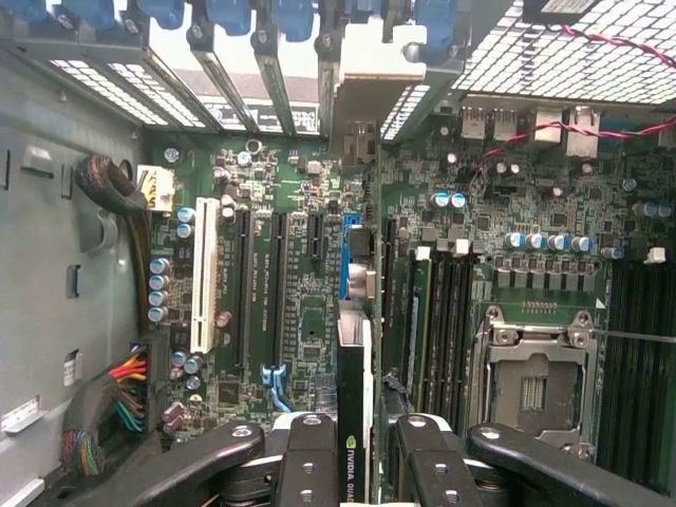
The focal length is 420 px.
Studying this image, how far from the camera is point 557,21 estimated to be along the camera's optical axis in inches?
4.56

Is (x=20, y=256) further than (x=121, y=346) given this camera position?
No

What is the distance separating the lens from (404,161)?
0.796ft

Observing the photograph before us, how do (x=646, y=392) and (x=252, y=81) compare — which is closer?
(x=252, y=81)

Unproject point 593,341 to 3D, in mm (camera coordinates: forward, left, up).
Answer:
(249, -155, -50)

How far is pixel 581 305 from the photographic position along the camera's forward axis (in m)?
0.249

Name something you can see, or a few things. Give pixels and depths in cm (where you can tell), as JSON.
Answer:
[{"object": "thin flat dark gpu card", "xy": [354, 363]}, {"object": "green motherboard", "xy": [300, 316], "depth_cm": 24.5}]

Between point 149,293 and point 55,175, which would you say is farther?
point 149,293

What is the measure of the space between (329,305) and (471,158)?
0.120m

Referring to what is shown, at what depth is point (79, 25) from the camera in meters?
0.128

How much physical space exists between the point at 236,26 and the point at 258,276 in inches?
5.67

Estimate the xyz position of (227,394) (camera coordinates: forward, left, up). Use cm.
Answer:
(24.5, 6.5, -8.0)

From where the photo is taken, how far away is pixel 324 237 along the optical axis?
0.243m

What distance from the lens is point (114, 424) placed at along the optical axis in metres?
0.216

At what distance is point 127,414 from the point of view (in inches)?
8.16

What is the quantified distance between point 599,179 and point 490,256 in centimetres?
8.1

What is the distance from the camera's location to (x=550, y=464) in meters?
0.084

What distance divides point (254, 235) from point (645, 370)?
0.251m
